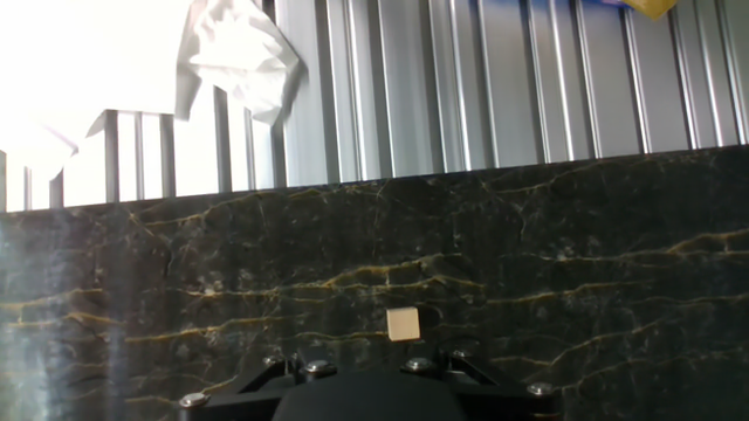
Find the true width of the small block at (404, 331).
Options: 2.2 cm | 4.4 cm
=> 2.2 cm
